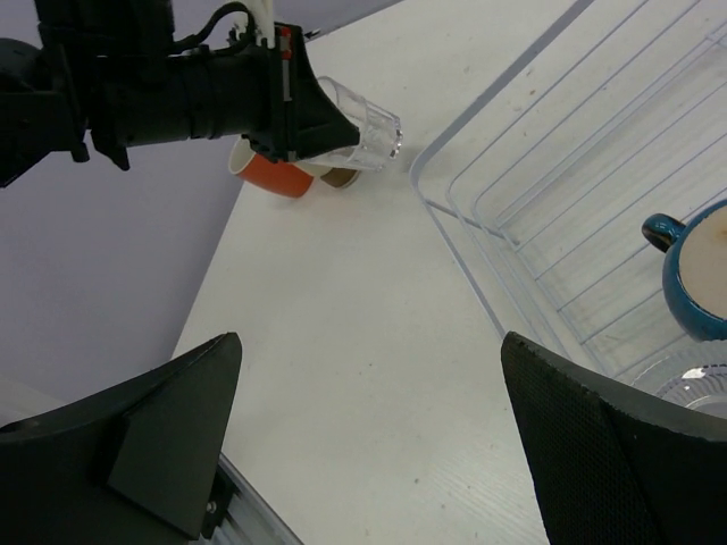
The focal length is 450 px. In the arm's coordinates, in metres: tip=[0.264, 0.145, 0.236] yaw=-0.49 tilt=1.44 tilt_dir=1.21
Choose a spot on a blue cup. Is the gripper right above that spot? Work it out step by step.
Blue cup: at (693, 284)
Going straight down, the gripper lands at: (603, 428)
Error right in the image: about 0.080 m
Error up in the image: about 0.044 m
Image right, in the arm's axes = (cos(yaw), sin(yaw)) = (cos(-0.49), sin(-0.49)) = (0.882, -0.471)
Image up, in the arm's axes = (-sin(yaw), cos(yaw)) = (0.471, 0.882)
Move = error right * image right + error up * image up = 0.080 * (0.882, -0.471) + 0.044 * (0.471, 0.882) = (0.091, 0.001) m
Goal = tip + move = (0.264, 0.145) + (0.091, 0.001) = (0.355, 0.146) m
Distance to move = sqrt(0.091^2 + 0.001^2) = 0.091 m
Lined up (within 0.02 m)? 0.091 >= 0.02, so no
